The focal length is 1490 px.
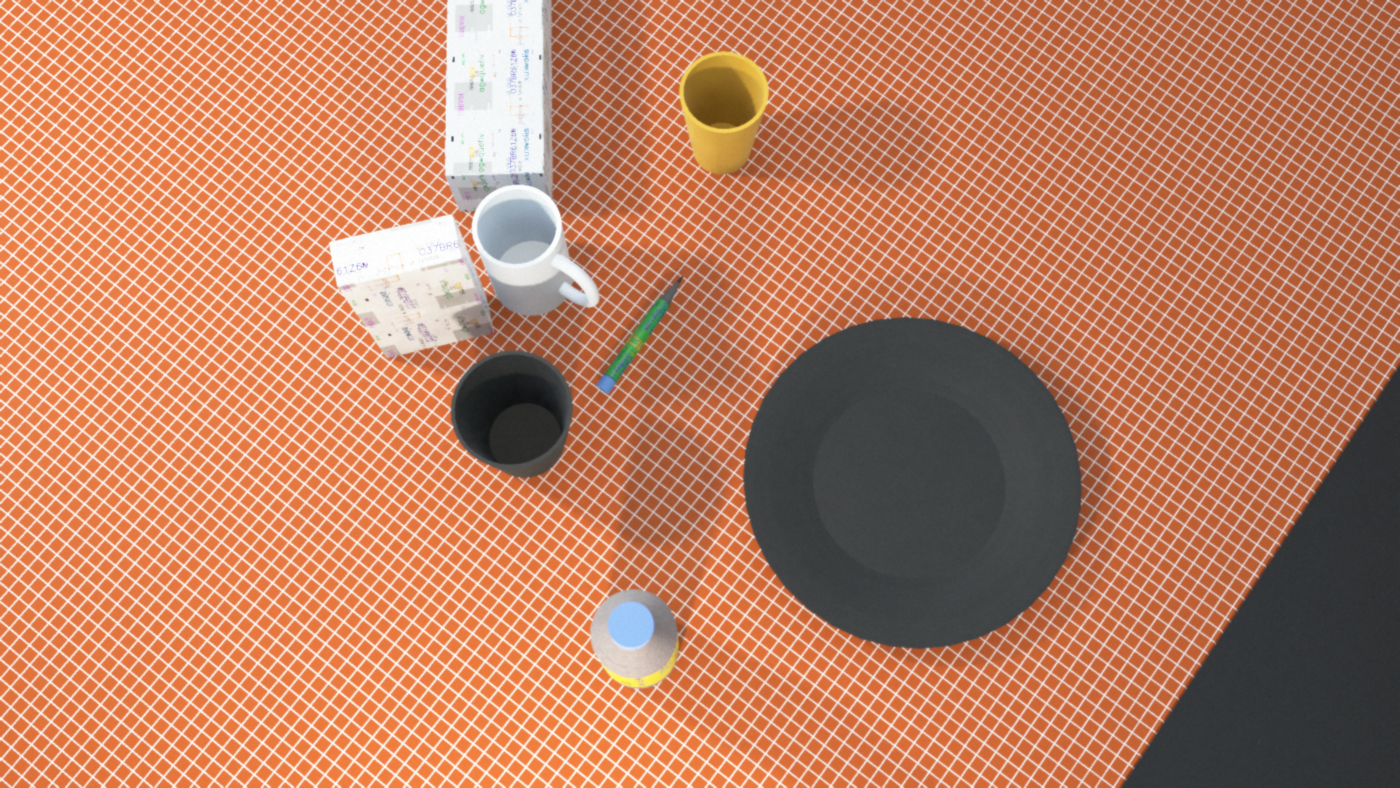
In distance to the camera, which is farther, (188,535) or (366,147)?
(366,147)

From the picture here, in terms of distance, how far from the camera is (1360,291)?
1210 millimetres

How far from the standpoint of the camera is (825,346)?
1.175 m

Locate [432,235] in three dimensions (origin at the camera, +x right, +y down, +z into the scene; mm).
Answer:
(-186, -110, 1037)

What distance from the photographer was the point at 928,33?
1.270 metres

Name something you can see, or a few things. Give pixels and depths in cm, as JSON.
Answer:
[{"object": "box", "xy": [413, 285], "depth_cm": 105.9}, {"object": "bottle", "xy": [635, 638], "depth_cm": 97.8}]

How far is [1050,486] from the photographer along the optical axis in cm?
115.1

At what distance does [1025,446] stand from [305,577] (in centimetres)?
56.6

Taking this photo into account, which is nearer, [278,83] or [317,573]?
[317,573]

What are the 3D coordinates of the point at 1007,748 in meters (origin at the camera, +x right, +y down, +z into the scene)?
(0.229, 0.264, 1.113)

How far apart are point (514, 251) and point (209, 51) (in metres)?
0.321

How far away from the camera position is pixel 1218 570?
1.149 m

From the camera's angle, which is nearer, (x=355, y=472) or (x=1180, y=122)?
(x=355, y=472)

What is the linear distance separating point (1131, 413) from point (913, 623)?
247 mm

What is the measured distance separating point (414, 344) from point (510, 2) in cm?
28.4

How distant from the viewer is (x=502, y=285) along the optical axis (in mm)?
1143

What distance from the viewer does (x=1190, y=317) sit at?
1203mm

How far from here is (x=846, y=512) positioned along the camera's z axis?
1.156 m
